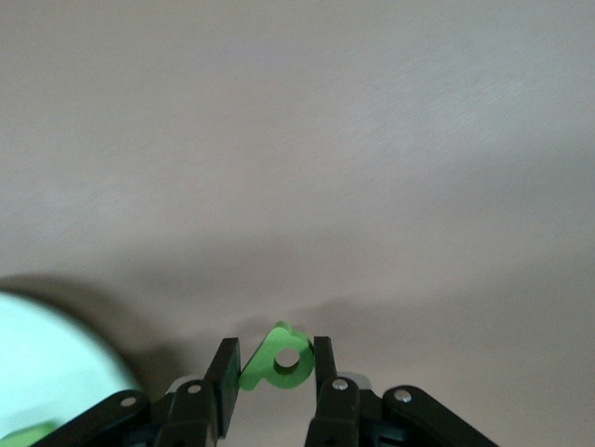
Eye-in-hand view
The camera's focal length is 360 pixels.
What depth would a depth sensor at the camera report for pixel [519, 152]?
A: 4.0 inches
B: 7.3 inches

B

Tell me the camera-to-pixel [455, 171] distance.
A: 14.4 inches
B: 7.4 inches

B

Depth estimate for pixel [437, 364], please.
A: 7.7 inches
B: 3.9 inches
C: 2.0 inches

A

